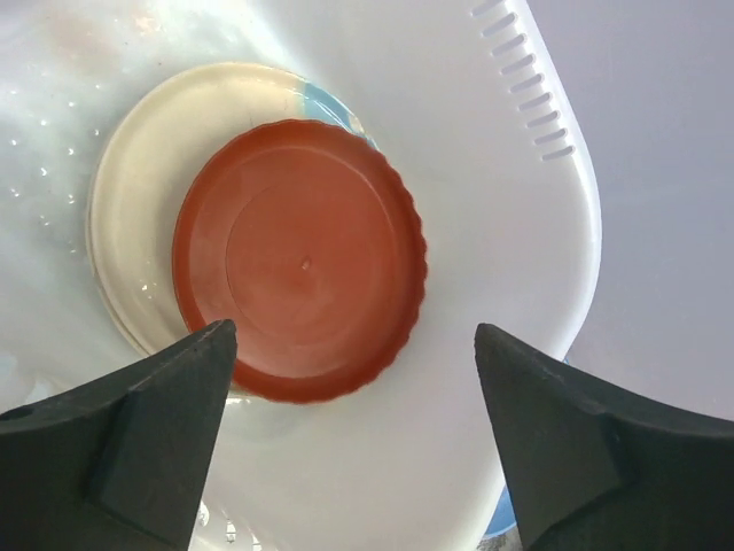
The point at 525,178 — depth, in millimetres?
288
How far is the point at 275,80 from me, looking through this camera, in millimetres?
291
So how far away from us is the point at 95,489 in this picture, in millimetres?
73
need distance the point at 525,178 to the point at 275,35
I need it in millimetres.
190
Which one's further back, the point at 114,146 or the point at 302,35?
point at 302,35
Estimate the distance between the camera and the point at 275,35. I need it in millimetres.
298
